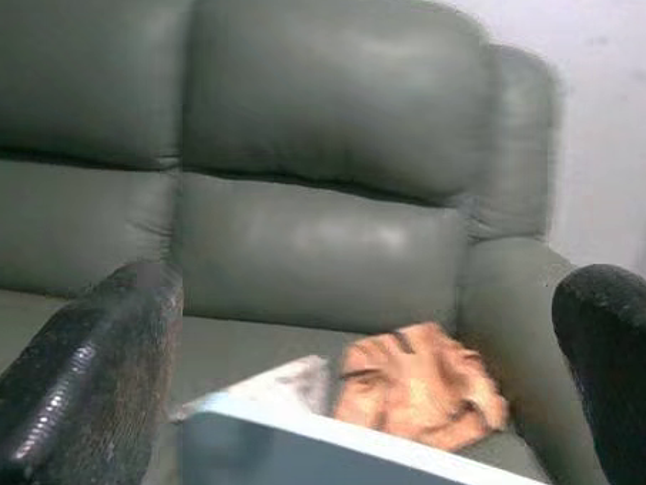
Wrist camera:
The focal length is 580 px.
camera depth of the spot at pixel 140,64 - 0.958 meters
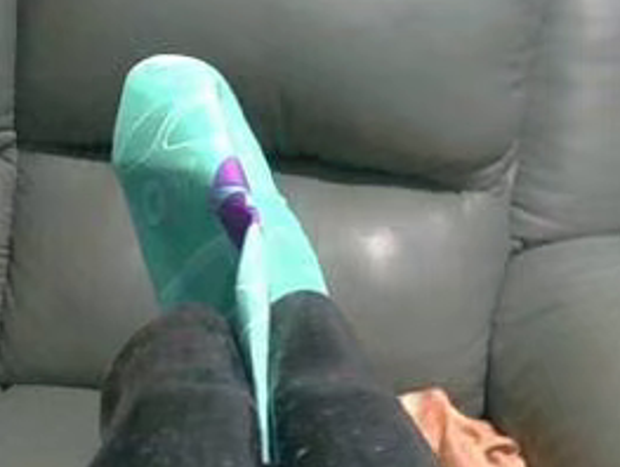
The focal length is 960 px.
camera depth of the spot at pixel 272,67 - 0.965 meters
